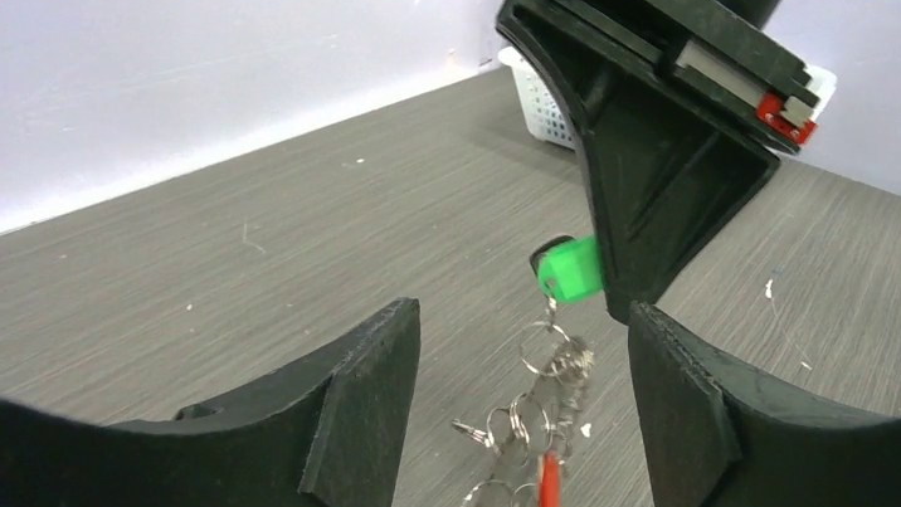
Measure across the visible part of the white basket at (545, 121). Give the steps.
True size ≈ 13.1 cm
Edge pixels: (502, 49), (559, 144)
Size in pixels = √((559 − 502)² + (144 − 49)²) = 111 px
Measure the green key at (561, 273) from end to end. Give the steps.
True size ≈ 2.4 cm
Edge pixels: (537, 278), (600, 265)
Size in pixels = √((600 − 537)² + (278 − 265)²) = 64 px
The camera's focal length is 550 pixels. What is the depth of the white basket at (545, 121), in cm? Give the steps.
Depth = focal length × true size / size in pixels = 550 × 13.1 / 111 = 64.9 cm
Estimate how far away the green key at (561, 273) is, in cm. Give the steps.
Depth = focal length × true size / size in pixels = 550 × 2.4 / 64 = 20.6 cm
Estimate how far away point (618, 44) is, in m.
0.16
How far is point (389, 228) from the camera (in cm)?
52.5
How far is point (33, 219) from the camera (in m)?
0.50
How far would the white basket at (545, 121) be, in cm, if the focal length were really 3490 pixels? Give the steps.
Depth = focal length × true size / size in pixels = 3490 × 13.1 / 111 = 411.9 cm
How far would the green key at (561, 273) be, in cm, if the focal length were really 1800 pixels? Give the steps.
Depth = focal length × true size / size in pixels = 1800 × 2.4 / 64 = 67.5 cm
